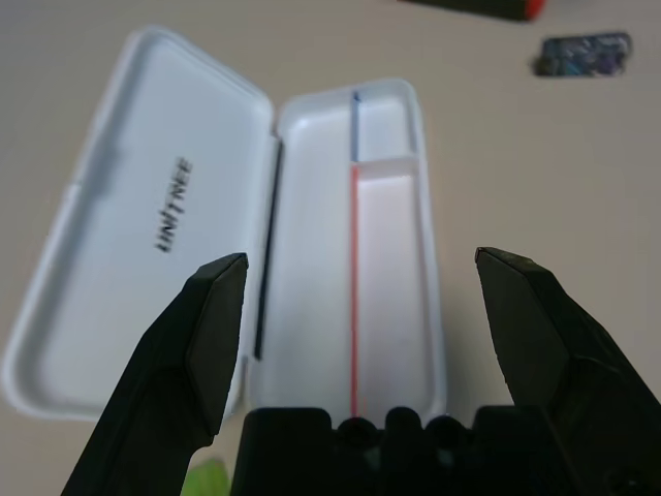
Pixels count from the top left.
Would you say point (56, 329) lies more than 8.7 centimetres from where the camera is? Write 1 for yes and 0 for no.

1

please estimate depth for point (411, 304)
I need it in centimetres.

18.8 centimetres.

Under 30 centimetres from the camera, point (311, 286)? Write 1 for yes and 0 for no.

1

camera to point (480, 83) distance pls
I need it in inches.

9.6 inches.

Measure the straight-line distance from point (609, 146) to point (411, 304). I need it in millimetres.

129 millimetres.

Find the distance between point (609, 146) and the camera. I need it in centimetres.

20.3 centimetres.

